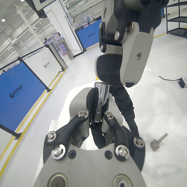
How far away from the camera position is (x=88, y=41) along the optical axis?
4.705 metres

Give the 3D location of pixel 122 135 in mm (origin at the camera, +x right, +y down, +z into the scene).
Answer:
(25, 36, 71)

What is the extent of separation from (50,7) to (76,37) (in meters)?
1.642

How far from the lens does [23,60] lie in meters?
2.142

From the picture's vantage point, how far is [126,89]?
46.2 cm

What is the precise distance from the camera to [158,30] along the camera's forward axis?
2.712 meters

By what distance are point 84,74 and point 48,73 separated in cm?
139.7

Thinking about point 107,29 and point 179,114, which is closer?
point 107,29

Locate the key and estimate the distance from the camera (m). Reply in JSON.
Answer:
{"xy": [157, 144], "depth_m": 0.242}

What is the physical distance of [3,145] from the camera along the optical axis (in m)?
1.437

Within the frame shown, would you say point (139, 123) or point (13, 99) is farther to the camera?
point (13, 99)

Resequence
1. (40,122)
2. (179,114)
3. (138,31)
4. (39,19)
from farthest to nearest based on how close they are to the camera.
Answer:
(39,19) → (40,122) → (179,114) → (138,31)

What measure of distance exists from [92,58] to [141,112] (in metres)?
3.292

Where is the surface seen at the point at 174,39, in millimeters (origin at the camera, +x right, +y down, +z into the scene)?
(1922, -1282, 1881)

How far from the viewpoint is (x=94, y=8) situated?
4.266 metres

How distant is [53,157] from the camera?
0.179 ft

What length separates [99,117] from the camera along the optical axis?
10.5 centimetres

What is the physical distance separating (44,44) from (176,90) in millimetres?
5934
